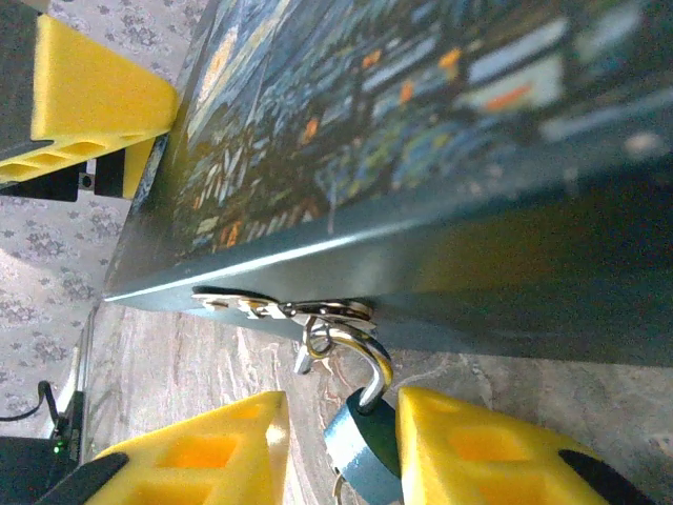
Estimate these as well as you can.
Query: whats the distance to the metal hasp @ (284, 307) from the gripper fingers
Measure in centimetres. Round it.
Result: 4
Query: State the distance between the gripper fingertips and the small teal-blue padlock @ (363, 452). Measure in centimetres. Round it.
Result: 1
